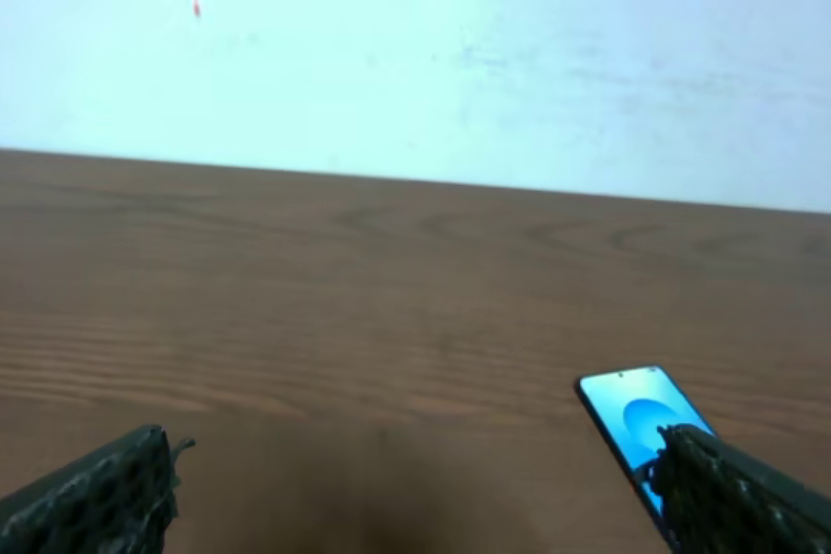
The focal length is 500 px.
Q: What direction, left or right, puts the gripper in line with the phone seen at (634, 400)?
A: right
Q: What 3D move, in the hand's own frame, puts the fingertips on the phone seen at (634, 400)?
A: right 0.158 metres, down 0.161 metres, forward 0.208 metres
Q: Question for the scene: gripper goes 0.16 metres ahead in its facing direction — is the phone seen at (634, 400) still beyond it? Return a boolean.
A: true
